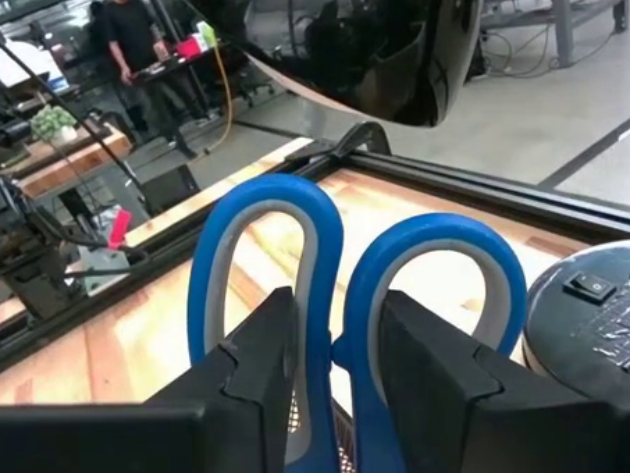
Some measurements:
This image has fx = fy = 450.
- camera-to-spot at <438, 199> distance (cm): 43.0
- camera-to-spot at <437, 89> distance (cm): 17.8
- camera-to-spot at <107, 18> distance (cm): 360.7
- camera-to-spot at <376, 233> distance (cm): 42.2
